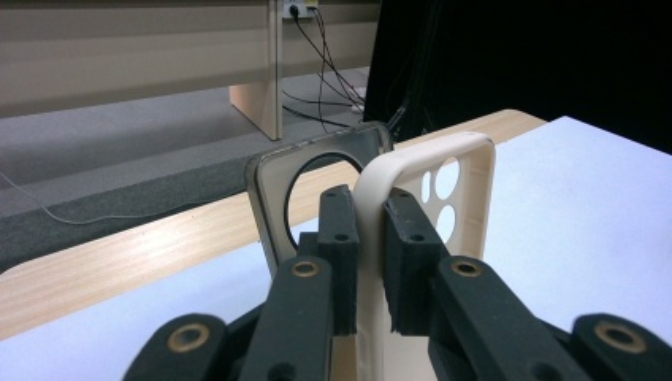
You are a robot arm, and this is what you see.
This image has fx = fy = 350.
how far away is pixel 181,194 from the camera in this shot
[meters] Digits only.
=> 1.424
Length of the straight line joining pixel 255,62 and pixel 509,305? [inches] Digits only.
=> 65.1
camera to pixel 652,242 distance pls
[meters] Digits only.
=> 0.355
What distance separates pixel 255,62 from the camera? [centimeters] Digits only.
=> 155.0
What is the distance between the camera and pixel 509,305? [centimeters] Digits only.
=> 6.0
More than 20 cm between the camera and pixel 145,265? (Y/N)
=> Y
